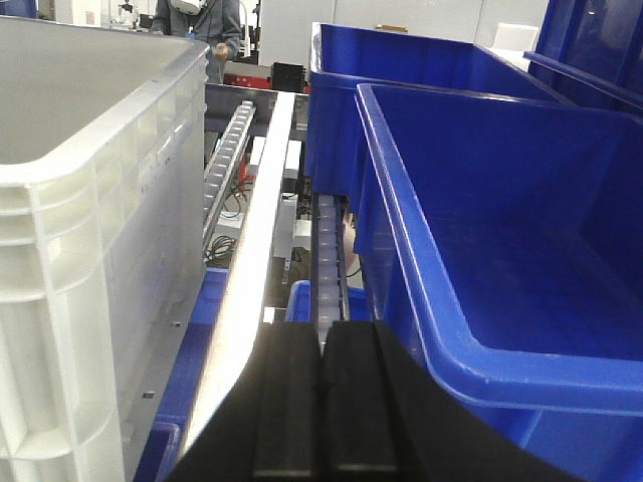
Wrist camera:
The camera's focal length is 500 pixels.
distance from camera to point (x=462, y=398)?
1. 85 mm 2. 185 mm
2
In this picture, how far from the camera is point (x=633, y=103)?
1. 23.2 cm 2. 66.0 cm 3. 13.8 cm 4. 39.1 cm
2
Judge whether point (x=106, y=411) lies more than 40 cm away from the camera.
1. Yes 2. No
2
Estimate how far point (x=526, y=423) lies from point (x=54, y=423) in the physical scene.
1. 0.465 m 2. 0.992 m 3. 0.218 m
3
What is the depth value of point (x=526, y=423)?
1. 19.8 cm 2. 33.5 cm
1
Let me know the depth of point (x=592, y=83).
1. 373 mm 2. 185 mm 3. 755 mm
3
